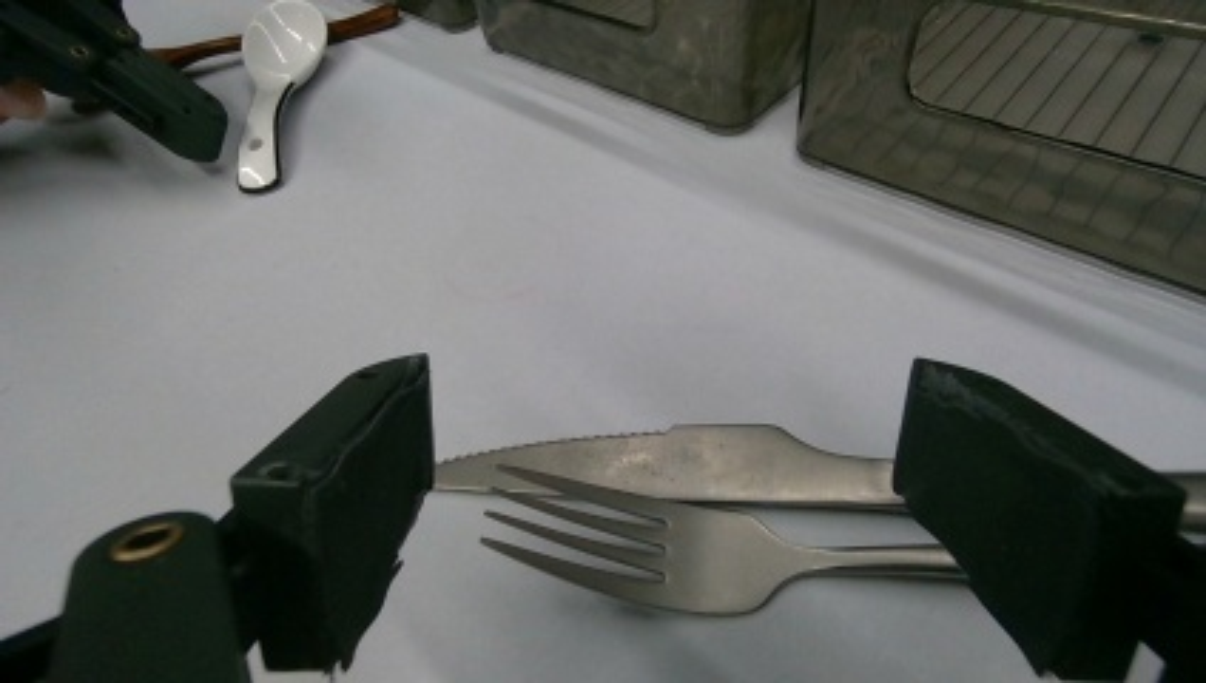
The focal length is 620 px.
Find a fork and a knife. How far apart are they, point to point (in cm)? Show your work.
Fork: pixel (715, 562), depth ≈ 13.1 cm
Knife: pixel (701, 462), depth ≈ 14.6 cm
Offset across the image ≈ 1.8 cm
Depth offset = 14.6 - 13.1 = 1.5 cm
Straight-line distance = √(offset across the image² + depth offset²) = √(1.8² + 1.5²) = 2.3 cm
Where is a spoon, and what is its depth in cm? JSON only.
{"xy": [285, 32], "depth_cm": 30.1}
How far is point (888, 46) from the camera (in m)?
0.17
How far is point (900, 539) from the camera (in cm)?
13.1
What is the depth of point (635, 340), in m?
0.17
